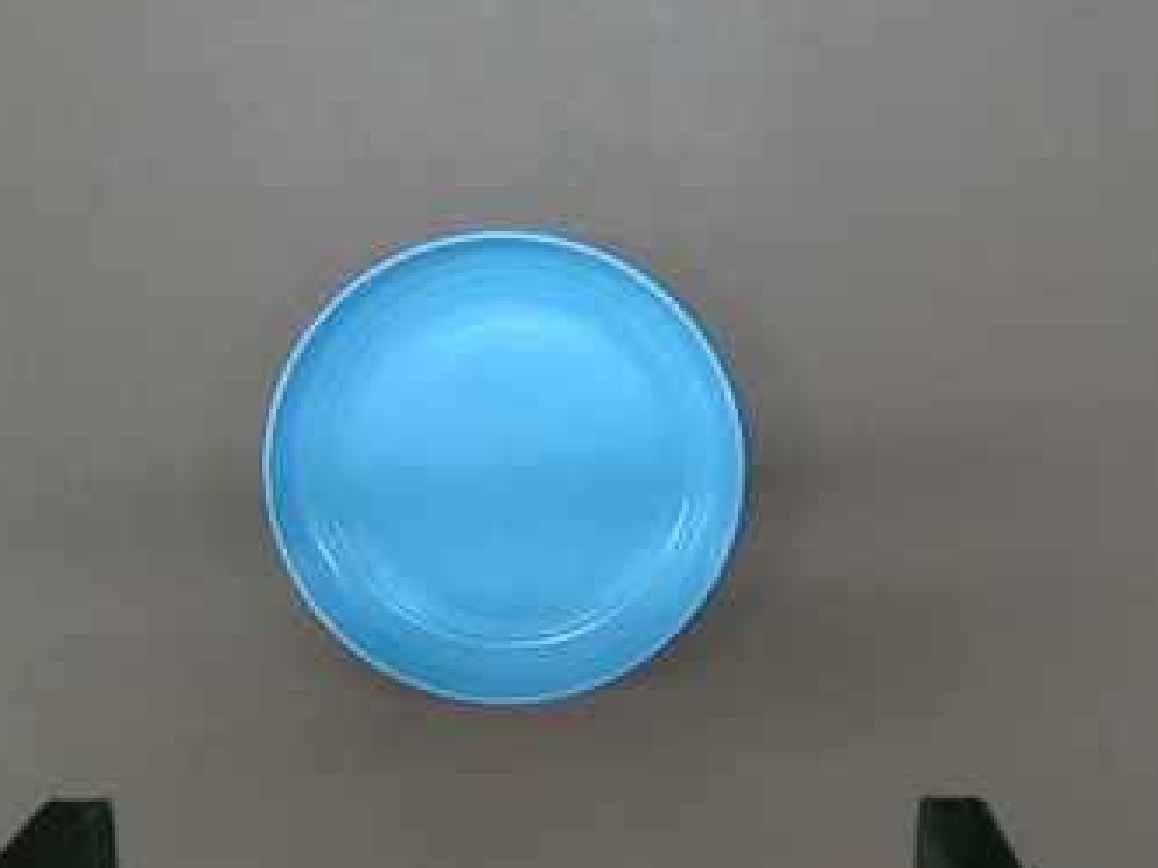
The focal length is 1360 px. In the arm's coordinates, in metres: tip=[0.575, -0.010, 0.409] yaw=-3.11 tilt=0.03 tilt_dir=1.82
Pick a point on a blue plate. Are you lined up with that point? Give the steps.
Blue plate: pixel (505, 428)
Spot straight below the gripper: (575, 342)
Error right in the picture ≈ -0.030 m
Error up in the picture ≈ -0.037 m
Picture right, in the arm's axes = (cos(yaw), sin(yaw)) = (cos(-3.11), sin(-3.11)) = (-1.000, -0.032)
Picture up, in the arm's axes = (-sin(yaw), cos(yaw)) = (0.032, -1.000)
Move = error right × picture right + error up × picture up = -0.030 × (-1.000, -0.032) + (-0.037) × (0.032, -1.000) = (0.029, 0.038) m
New position = tip + move = (0.575, -0.010) + (0.029, 0.038) = (0.604, 0.028) m
Distance to move = √(0.029² + 0.038²) = 0.048 m
Lined up (within 0.02 m)? 0.048 ≥ 0.02, so no
